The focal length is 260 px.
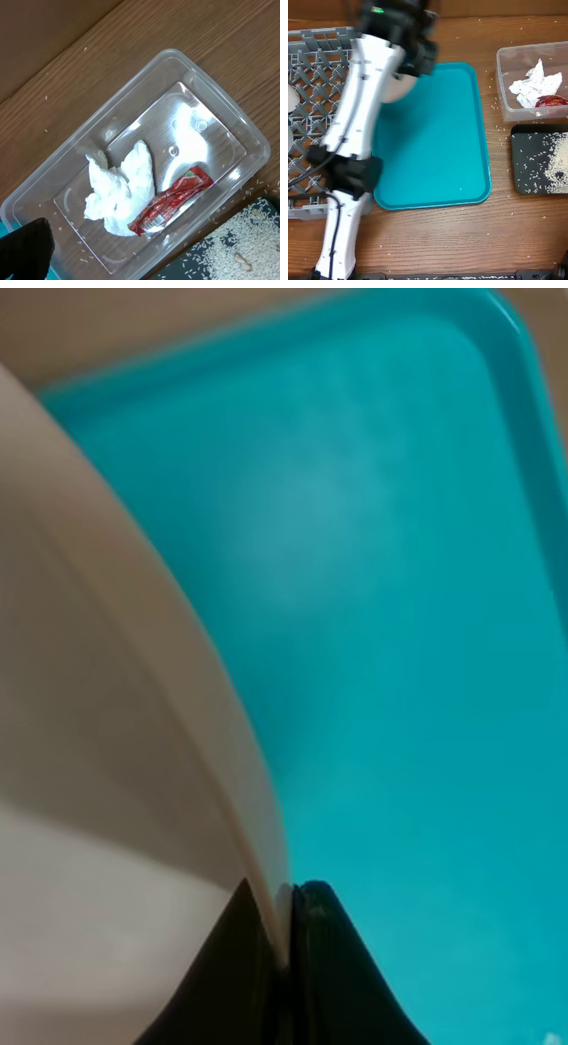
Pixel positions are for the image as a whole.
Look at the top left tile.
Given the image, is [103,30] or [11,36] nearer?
[11,36]

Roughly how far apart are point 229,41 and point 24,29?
309 millimetres

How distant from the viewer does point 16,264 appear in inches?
3.16

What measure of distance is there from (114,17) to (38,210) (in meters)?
0.341

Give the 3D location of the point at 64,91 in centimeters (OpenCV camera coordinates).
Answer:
(-12.9, -8.4, 47.2)

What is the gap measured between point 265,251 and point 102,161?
27.1 centimetres

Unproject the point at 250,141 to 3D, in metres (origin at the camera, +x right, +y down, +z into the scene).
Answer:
(0.141, 0.002, 0.313)

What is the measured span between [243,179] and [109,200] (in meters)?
0.201

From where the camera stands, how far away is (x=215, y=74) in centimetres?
41.1

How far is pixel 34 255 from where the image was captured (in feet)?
0.292

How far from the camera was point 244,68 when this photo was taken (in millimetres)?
400

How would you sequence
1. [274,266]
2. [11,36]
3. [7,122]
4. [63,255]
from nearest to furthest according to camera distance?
1. [274,266]
2. [11,36]
3. [63,255]
4. [7,122]

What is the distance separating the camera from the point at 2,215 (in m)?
0.360

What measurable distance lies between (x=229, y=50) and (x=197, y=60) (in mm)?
55

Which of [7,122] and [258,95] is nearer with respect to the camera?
[258,95]

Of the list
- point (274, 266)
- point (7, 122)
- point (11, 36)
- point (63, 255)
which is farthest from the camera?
point (7, 122)

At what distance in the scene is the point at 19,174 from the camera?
0.480m

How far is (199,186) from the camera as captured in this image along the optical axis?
14.85 inches

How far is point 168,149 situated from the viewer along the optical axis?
1.345 feet

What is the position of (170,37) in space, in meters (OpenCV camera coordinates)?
(0.052, -0.174, 0.433)

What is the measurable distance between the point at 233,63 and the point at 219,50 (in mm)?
31

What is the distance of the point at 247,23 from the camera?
40.5 cm

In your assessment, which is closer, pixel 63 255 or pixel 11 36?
pixel 11 36
